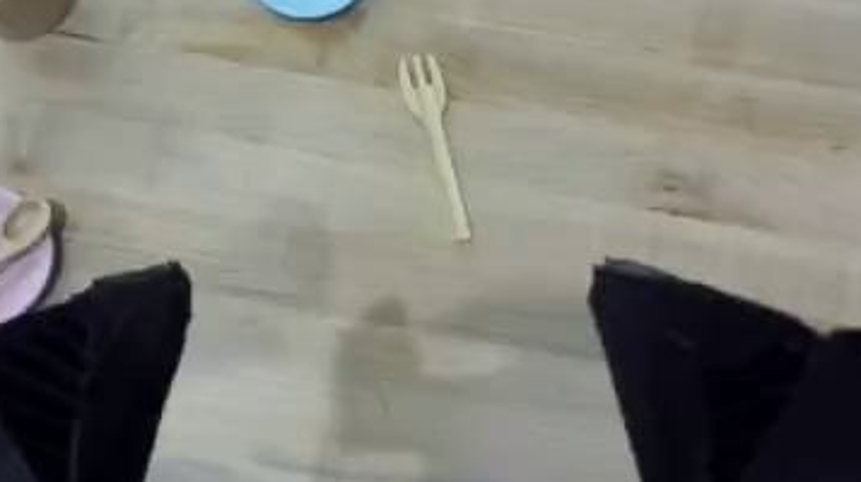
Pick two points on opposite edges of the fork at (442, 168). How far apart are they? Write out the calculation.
Actual size ≈ 11.1 cm
Edge pixels: (415, 56), (460, 238)
Apparent size = √((460 - 415)² + (238 - 56)²) = 187 px
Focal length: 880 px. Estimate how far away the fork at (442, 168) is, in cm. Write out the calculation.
Distance = focal length × actual size / apparent size = 880 × 11.1 / 187 = 52.2 cm
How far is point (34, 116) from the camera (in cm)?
51.8
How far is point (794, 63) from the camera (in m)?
0.525
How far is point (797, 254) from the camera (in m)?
0.510
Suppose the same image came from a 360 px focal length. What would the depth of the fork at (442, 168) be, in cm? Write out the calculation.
Distance = focal length × actual size / apparent size = 360 × 11.1 / 187 = 21.4 cm
